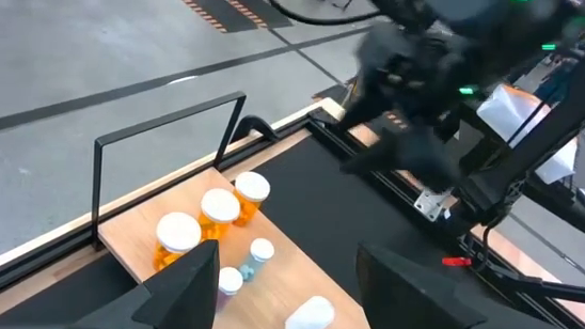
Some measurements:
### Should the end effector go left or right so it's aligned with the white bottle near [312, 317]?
The answer is right.

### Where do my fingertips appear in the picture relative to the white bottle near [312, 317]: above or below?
In the picture, the fingertips are above the white bottle near [312, 317].

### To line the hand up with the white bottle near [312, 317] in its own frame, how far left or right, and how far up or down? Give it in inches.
To center the white bottle near [312, 317] on the tool axis, the gripper moves 1.8 inches right and 7.3 inches down.

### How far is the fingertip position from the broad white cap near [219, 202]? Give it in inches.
Estimated at 11.7 inches.

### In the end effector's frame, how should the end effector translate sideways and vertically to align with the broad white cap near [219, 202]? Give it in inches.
The alignment correction needed for the broad white cap near [219, 202] in the end effector's frame is 2.2 inches left and 3.5 inches down.

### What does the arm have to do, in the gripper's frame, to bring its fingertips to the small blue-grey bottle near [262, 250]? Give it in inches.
You'd move 0.2 inches left, 5.3 inches down and 9.6 inches forward.

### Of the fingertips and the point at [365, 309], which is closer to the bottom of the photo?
The point at [365, 309] is nearer the bottom of the photo than the fingertips.

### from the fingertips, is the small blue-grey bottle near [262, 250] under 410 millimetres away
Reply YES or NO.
YES

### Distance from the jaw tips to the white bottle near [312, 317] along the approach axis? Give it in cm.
Something like 19.6 centimetres.

